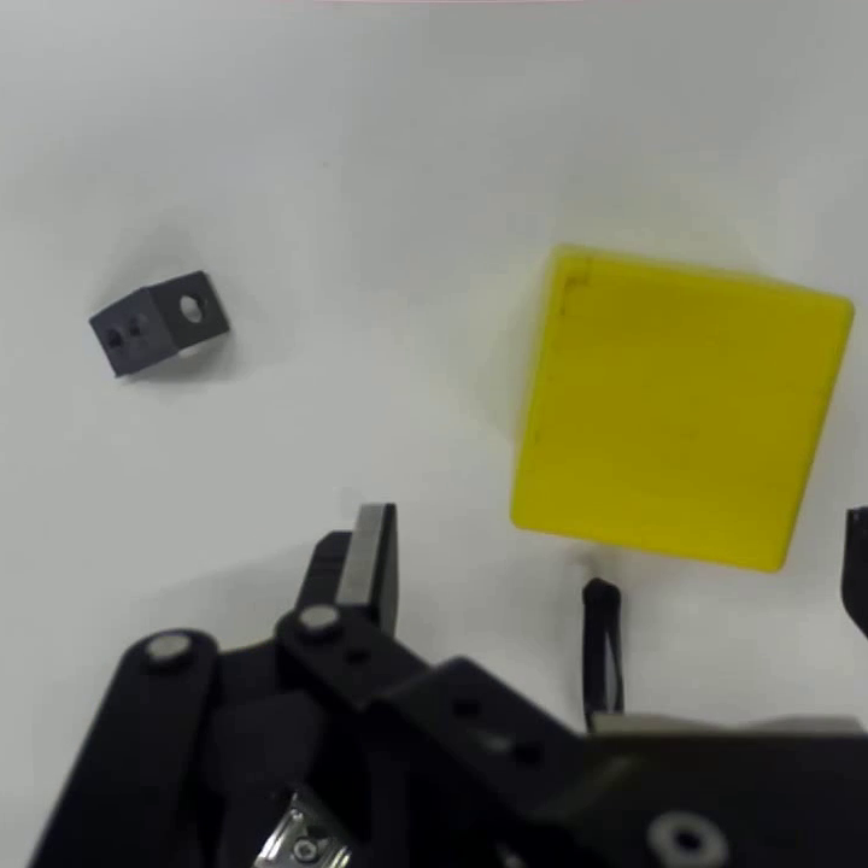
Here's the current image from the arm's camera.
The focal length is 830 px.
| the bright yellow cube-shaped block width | 1.9 inches |
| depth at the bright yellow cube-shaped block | 5.4 inches |
